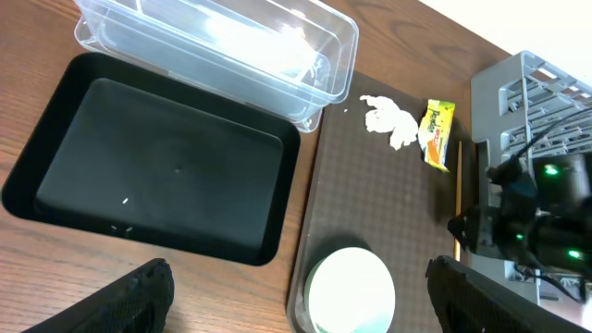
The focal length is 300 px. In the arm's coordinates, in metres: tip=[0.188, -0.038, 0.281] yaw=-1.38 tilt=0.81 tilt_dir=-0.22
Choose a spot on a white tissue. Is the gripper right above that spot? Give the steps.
White tissue: at (387, 118)
Where the gripper would land: (201, 254)
Error right in the image ≈ 0.274 m
Error up in the image ≈ 0.215 m
Image right, in the arm's axes = (cos(yaw), sin(yaw)) = (cos(-1.38), sin(-1.38)) = (0.190, -0.982)
Image up, in the arm's axes = (-sin(yaw), cos(yaw)) = (0.982, 0.190)
Move = error right * image right + error up * image up = 0.274 * (0.190, -0.982) + 0.215 * (0.982, 0.190) = (0.263, -0.228) m
Goal = tip + move = (0.188, -0.038) + (0.263, -0.228) = (0.451, -0.266) m
Distance to move = sqrt(0.263^2 + (-0.228)^2) = 0.348 m
Lined up (within 0.02 m)? 0.348 >= 0.02, so no
